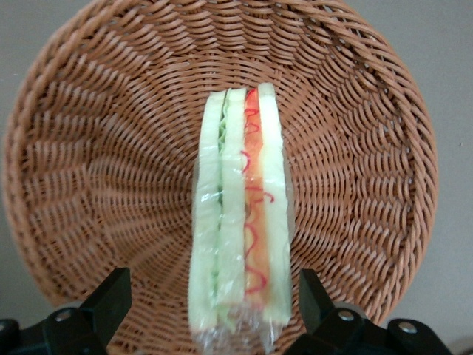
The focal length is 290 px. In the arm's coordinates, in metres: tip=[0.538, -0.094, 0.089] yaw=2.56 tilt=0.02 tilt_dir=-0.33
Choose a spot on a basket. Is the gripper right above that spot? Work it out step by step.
Basket: at (89, 171)
Spot straight below the gripper: (217, 273)
Error right in the image ≈ -0.111 m
Error up in the image ≈ 0.048 m
Image right, in the arm's axes = (cos(yaw), sin(yaw)) = (cos(2.56), sin(2.56)) = (-0.836, 0.549)
Image up, in the arm's axes = (-sin(yaw), cos(yaw)) = (-0.549, -0.836)
Move = error right × image right + error up × image up = -0.111 × (-0.836, 0.549) + 0.048 × (-0.549, -0.836) = (0.066, -0.101) m
New position = tip + move = (0.538, -0.094) + (0.066, -0.101) = (0.604, -0.195) m
Distance to move = √(0.066² + (-0.101)²) = 0.121 m
Lined up (within 0.02 m)? 0.121 ≥ 0.02, so no
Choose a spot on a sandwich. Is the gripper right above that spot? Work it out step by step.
Sandwich: at (241, 214)
Spot straight below the gripper: (217, 273)
Error right in the image ≈ 0.014 m
Error up in the image ≈ 0.038 m
Image right, in the arm's axes = (cos(yaw), sin(yaw)) = (cos(2.56), sin(2.56)) = (-0.836, 0.549)
Image up, in the arm's axes = (-sin(yaw), cos(yaw)) = (-0.549, -0.836)
Move = error right × image right + error up × image up = 0.014 × (-0.836, 0.549) + 0.038 × (-0.549, -0.836) = (-0.033, -0.024) m
New position = tip + move = (0.538, -0.094) + (-0.033, -0.024) = (0.505, -0.118) m
Distance to move = √((-0.033)² + (-0.024)²) = 0.041 m
Lined up (within 0.02 m)? 0.041 ≥ 0.02, so no
